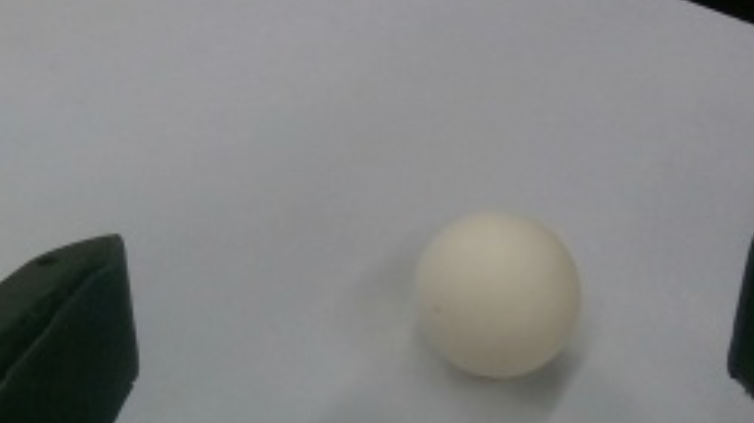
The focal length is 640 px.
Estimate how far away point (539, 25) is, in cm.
30.2
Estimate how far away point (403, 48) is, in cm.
27.7
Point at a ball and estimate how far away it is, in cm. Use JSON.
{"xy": [495, 294], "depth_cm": 14.2}
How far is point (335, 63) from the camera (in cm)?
26.5
